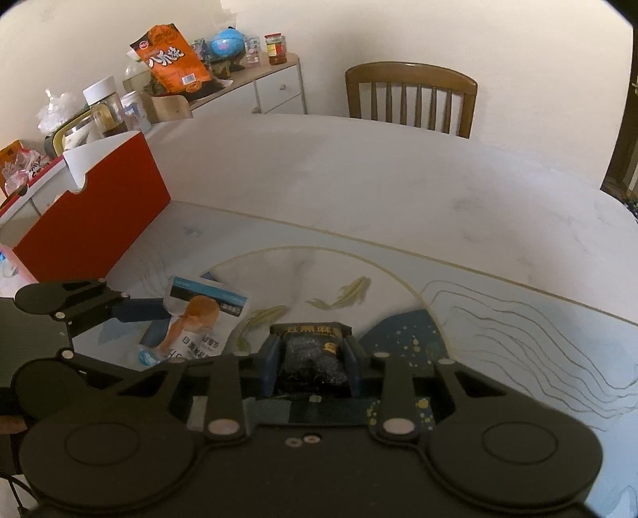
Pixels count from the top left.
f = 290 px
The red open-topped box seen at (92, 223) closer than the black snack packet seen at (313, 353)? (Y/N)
N.
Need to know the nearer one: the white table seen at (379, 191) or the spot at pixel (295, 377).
The spot at pixel (295, 377).
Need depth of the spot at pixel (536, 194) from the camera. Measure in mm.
280 millimeters.
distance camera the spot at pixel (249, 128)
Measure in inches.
19.4 inches.
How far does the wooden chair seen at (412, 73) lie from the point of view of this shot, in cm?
74.3 centimeters.
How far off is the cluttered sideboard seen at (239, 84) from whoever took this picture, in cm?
73.0 centimeters.
